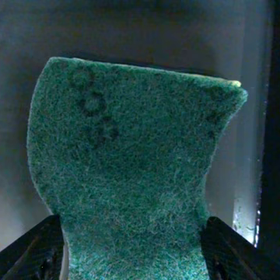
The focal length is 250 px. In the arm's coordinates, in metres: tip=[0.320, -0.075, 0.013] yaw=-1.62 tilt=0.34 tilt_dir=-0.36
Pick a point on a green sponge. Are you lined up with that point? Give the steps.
Green sponge: at (131, 156)
Where the gripper would land: (130, 229)
Gap right in the picture ≈ 0.001 m
Gap up in the picture ≈ 0.029 m
Picture right, in the arm's axes = (cos(yaw), sin(yaw)) = (cos(-1.62), sin(-1.62)) = (-0.049, -0.999)
Picture up, in the arm's axes = (-sin(yaw), cos(yaw)) = (0.999, -0.049)
Move = gap right * picture right + gap up * picture up = 0.001 * (-0.049, -0.999) + 0.029 * (0.999, -0.049) = (0.029, -0.002) m
New position = tip + move = (0.320, -0.075) + (0.029, -0.002) = (0.349, -0.077) m
Distance to move = sqrt(0.029^2 + (-0.002)^2) = 0.029 m
Lined up (within 0.02 m)? 0.029 >= 0.02, so no
